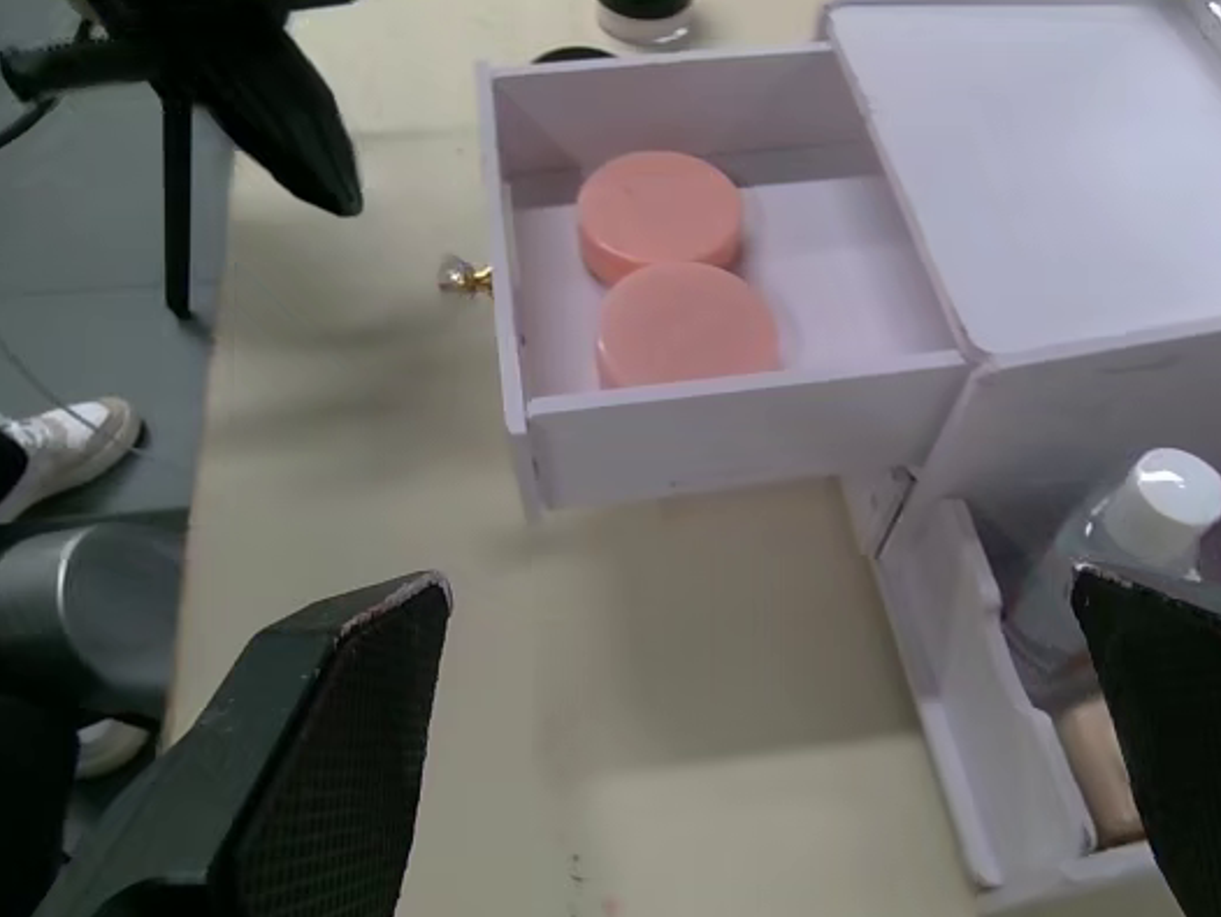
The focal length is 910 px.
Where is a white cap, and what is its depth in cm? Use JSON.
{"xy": [1168, 500], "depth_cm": 21.5}
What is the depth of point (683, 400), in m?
0.22
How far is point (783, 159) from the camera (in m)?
0.33
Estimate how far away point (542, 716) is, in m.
0.29
